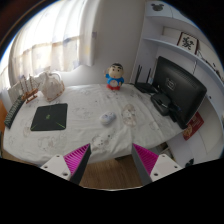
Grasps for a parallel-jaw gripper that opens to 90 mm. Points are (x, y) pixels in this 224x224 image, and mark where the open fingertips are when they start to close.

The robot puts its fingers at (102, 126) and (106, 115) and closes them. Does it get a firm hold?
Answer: No

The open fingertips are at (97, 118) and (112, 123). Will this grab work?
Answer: Yes

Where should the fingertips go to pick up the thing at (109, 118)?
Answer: [[99, 117], [110, 123]]

